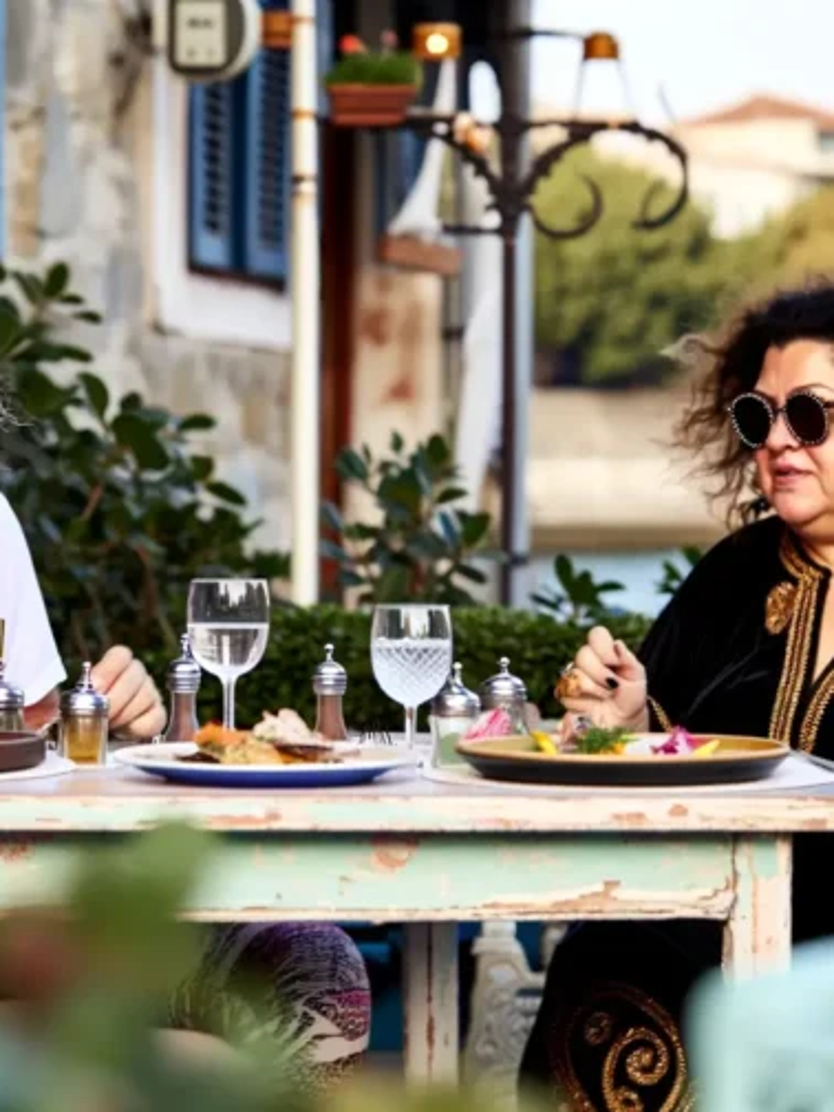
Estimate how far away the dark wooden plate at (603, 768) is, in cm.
459.3
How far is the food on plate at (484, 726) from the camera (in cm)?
523.9
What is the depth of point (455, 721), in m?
5.232
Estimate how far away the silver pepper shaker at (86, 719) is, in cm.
511.3
